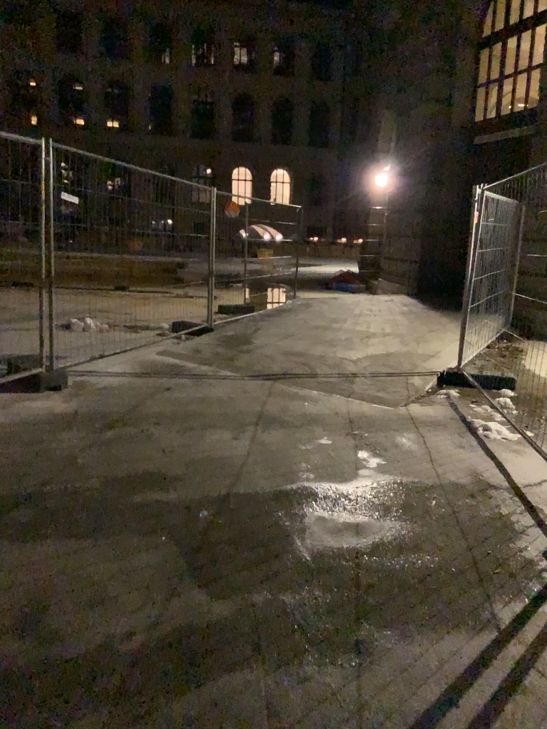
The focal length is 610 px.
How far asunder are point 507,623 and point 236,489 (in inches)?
58.7

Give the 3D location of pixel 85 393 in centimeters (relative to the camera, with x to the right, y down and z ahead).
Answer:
(-150, 29, 486)

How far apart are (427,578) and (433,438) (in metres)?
1.93

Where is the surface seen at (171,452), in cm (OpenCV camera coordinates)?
(-62, 59, 373)

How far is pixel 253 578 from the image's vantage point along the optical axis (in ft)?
8.00

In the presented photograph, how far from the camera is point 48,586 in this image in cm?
228

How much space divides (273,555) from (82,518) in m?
0.93

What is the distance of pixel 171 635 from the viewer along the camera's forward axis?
6.79ft

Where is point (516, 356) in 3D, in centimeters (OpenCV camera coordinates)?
(197, 0, 492)

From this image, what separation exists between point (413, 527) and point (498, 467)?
3.86 ft

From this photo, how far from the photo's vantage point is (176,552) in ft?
8.50

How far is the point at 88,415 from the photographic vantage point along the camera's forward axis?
4.33 metres

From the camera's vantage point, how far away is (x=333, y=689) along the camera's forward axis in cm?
186

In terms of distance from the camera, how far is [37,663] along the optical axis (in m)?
1.90

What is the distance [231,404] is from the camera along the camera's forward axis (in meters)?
4.82

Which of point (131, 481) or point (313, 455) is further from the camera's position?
point (313, 455)

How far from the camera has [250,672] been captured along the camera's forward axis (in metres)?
1.91

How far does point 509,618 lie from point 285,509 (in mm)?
1158

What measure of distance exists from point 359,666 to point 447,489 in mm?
1667
